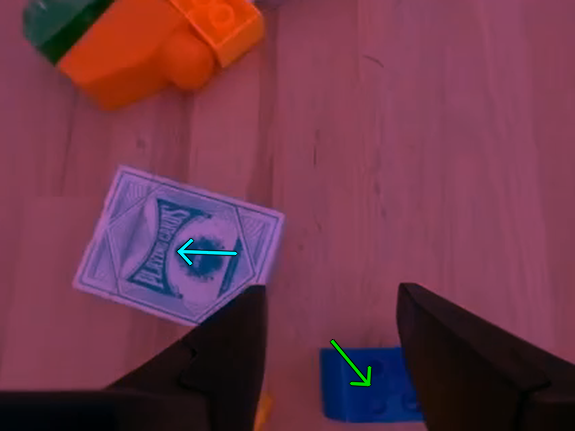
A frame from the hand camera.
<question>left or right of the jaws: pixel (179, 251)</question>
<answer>left</answer>
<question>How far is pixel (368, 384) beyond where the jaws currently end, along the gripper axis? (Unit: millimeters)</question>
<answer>59 millimetres</answer>
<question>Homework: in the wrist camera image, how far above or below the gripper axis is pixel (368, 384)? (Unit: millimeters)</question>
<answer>down: 77 millimetres</answer>
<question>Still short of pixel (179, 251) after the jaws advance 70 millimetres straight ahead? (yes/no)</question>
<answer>yes</answer>
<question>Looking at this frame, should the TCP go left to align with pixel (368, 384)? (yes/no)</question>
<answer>no</answer>
